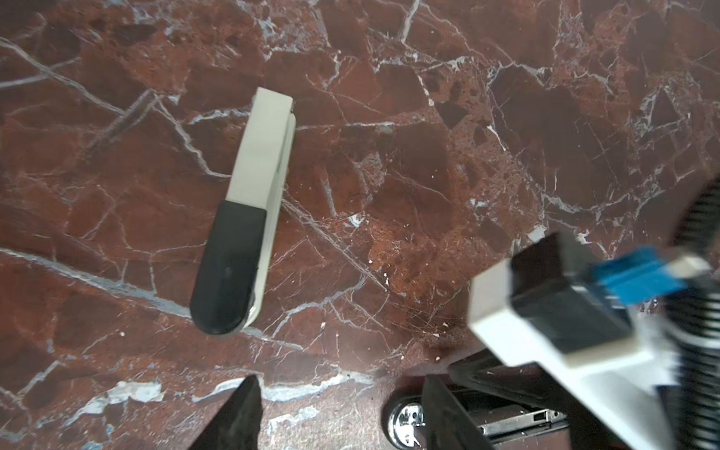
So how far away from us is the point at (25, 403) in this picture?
Around 6.4in.
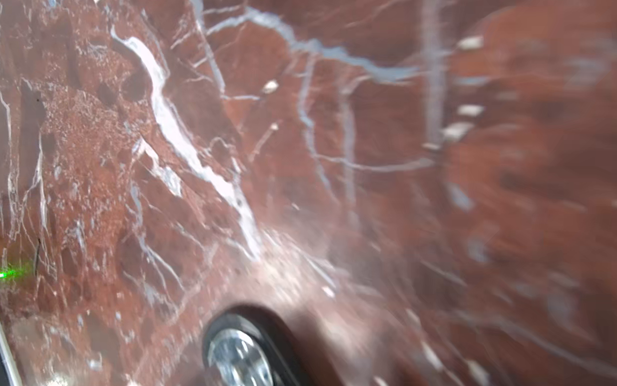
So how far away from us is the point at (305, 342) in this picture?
Around 4.6in.
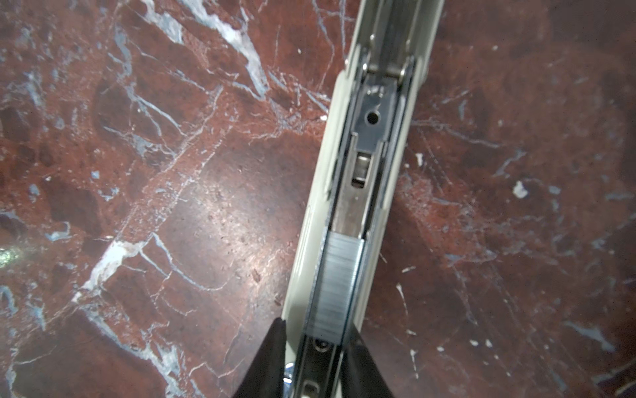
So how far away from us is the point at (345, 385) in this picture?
Around 2.9in.
